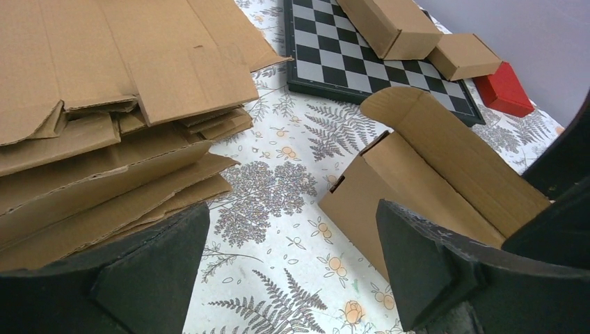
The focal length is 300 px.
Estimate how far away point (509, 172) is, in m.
0.210
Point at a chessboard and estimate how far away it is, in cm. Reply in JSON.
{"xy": [348, 56], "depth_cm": 44.3}
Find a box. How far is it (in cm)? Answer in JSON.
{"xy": [424, 174], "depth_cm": 24.7}
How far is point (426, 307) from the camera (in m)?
0.092
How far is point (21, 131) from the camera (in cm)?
19.1
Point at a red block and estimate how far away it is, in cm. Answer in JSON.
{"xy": [504, 90], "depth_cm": 52.8}
